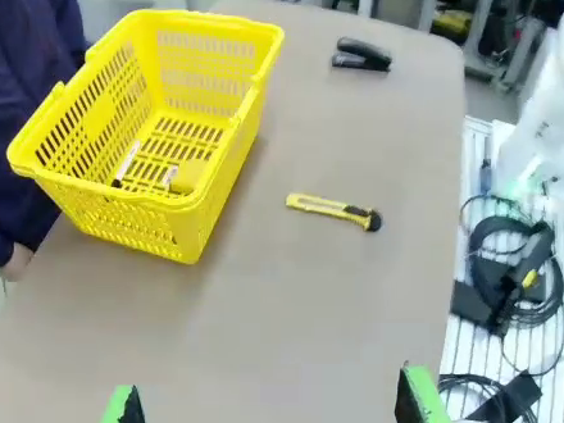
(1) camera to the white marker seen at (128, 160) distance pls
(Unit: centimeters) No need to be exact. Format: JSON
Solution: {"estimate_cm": 72}
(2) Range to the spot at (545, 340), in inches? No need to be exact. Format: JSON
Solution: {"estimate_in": 29}
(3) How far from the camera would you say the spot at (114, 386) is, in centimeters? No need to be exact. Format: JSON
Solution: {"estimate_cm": 52}
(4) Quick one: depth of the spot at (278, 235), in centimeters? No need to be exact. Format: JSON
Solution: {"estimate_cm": 66}
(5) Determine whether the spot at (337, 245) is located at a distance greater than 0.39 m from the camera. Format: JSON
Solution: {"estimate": true}
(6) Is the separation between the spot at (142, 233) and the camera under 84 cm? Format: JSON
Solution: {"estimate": true}
